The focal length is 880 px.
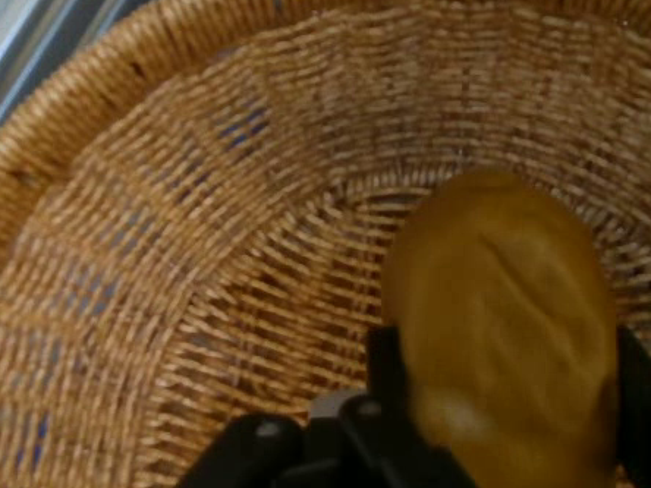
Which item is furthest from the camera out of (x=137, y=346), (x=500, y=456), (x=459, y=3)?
(x=137, y=346)

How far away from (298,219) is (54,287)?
0.250 ft

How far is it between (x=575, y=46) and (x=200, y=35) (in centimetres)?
10.1

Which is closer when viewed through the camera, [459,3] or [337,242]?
[459,3]

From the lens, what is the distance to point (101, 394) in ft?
0.88

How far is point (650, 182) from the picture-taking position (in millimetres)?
246

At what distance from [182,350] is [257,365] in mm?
24

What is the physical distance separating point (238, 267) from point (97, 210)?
47 millimetres

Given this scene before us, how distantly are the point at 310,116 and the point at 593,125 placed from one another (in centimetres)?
8.2

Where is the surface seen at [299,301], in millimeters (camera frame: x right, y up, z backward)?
(-8, -18, -282)

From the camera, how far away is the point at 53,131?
24.2 centimetres

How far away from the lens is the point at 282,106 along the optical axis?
263mm

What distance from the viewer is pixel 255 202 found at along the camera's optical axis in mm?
279

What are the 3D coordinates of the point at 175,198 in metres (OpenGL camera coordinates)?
(-0.046, 0.014, -0.269)

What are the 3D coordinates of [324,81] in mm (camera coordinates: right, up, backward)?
(0, 48, -259)

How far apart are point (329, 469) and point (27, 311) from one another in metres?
0.15

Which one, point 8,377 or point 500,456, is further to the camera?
point 8,377

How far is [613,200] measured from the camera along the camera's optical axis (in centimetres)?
25.4

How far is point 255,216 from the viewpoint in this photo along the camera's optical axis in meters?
0.28

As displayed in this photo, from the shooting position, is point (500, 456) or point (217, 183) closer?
point (500, 456)

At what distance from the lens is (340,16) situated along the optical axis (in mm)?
245

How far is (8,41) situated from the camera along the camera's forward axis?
32.3 centimetres

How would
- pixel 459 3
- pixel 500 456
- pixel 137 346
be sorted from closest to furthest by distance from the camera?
1. pixel 500 456
2. pixel 459 3
3. pixel 137 346
